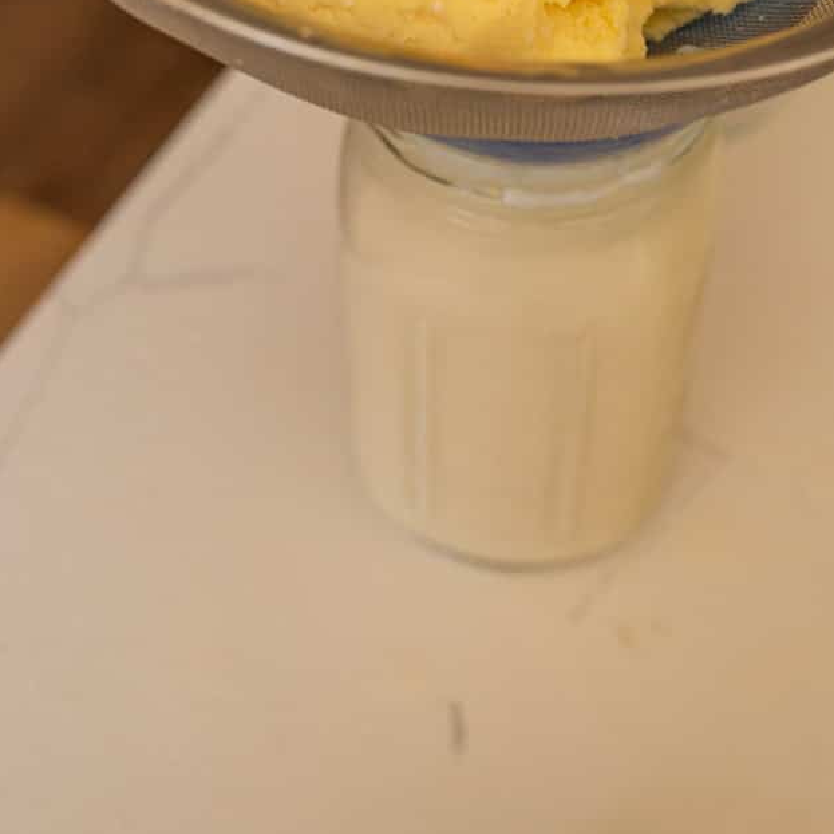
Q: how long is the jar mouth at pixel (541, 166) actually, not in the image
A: 6.5 centimeters.
